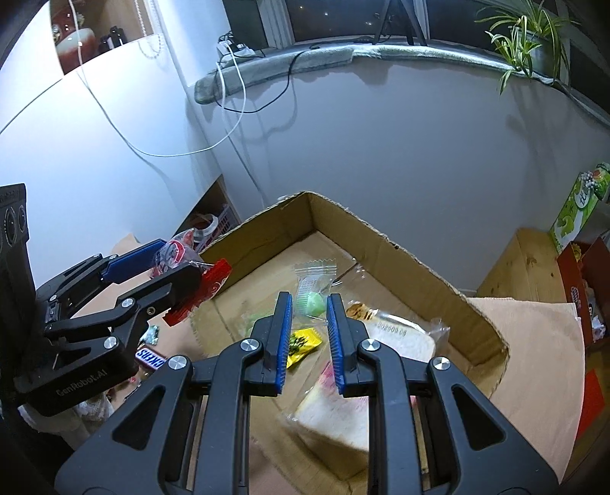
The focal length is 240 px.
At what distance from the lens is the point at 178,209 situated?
1.905 ft

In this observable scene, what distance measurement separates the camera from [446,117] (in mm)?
384

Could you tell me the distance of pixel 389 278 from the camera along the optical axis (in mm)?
214

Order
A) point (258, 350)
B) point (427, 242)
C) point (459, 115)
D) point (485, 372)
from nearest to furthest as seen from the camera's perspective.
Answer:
point (258, 350), point (485, 372), point (459, 115), point (427, 242)

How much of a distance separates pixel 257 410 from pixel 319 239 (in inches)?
7.96

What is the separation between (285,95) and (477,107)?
0.43 m

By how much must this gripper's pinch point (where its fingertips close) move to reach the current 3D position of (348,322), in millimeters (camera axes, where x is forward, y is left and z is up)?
(-31, -17, 0)

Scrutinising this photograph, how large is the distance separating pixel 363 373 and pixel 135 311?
0.11 metres

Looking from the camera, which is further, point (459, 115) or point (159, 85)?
point (159, 85)

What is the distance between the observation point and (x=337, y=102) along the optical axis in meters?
0.45

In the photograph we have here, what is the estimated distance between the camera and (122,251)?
1.213 ft

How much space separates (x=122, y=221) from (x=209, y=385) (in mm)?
527

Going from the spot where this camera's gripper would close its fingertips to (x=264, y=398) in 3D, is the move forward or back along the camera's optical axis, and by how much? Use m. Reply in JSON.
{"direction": "forward", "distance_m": 0.049}

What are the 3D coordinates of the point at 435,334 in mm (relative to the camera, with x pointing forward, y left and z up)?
(145, -95, -70)

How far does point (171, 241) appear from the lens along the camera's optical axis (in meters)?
0.14

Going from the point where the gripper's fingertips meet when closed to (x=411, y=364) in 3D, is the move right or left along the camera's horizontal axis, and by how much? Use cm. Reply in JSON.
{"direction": "right", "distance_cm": 3.8}

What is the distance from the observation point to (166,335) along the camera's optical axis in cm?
23.5

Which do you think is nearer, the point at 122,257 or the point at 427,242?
the point at 122,257

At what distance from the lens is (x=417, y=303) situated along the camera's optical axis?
192 mm

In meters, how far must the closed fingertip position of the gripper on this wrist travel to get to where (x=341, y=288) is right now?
0.11

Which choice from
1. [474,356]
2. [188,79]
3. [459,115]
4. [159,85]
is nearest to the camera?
[474,356]

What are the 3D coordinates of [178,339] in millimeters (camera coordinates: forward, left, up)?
(230, 152, -118)

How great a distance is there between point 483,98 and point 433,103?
12.1 centimetres

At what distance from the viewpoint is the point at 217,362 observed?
0.223 feet

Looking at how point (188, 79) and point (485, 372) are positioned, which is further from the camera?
point (188, 79)

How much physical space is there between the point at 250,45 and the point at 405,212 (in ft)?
3.36

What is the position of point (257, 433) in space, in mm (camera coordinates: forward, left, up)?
(155, 44, -175)
